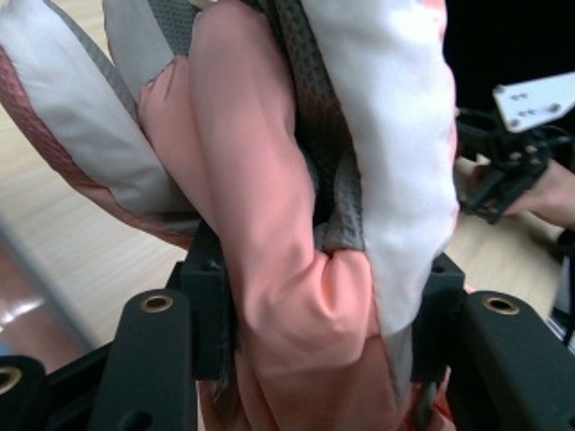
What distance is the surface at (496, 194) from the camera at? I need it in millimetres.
388 millimetres
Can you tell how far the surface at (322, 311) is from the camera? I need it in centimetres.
7 centimetres
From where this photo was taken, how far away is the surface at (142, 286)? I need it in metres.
0.26 metres
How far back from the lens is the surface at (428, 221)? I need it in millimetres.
71 millimetres
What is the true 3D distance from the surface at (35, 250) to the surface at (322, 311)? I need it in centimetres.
24 centimetres
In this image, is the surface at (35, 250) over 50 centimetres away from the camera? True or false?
False
